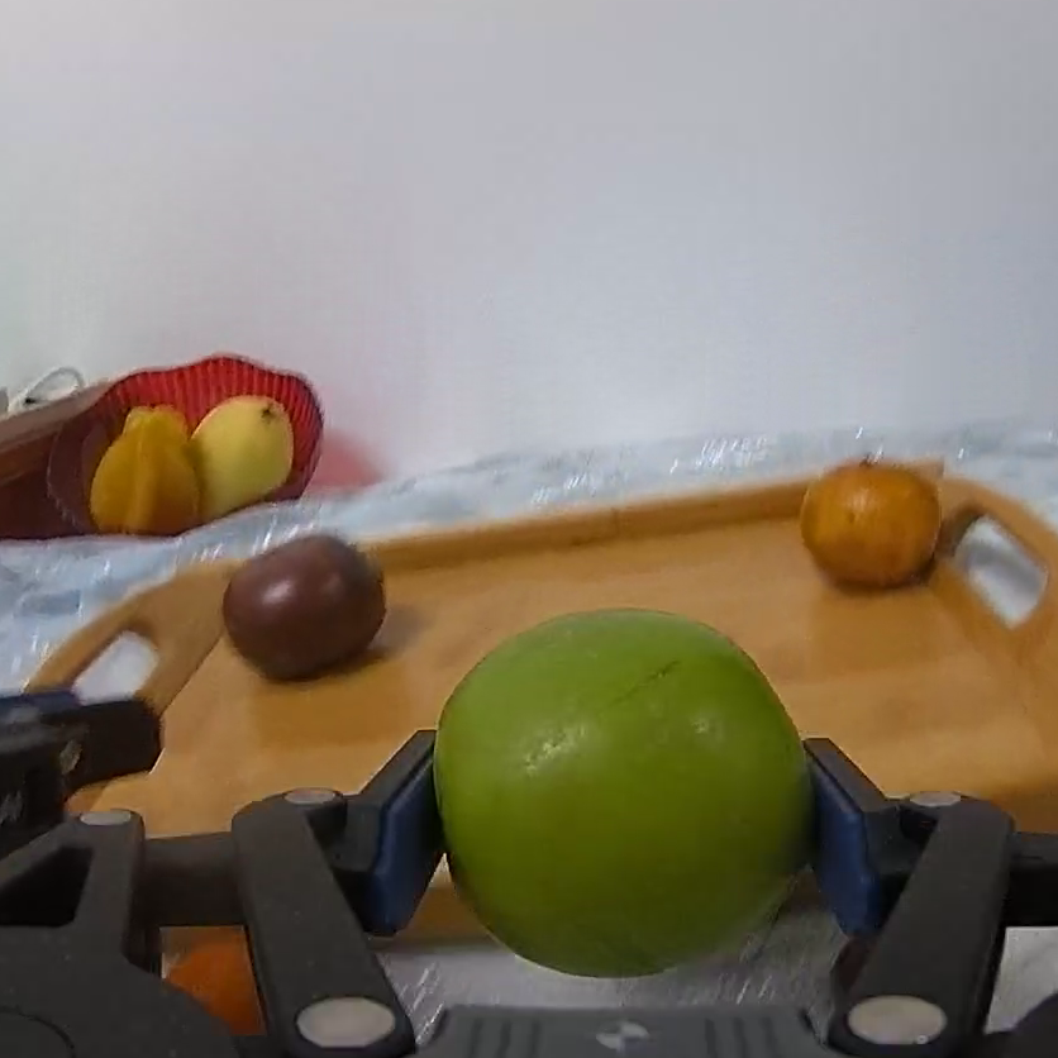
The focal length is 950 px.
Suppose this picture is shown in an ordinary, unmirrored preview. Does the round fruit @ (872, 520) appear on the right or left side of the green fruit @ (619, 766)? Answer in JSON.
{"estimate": "right"}
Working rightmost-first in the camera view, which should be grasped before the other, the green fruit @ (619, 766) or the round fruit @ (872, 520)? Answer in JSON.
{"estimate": "the round fruit"}
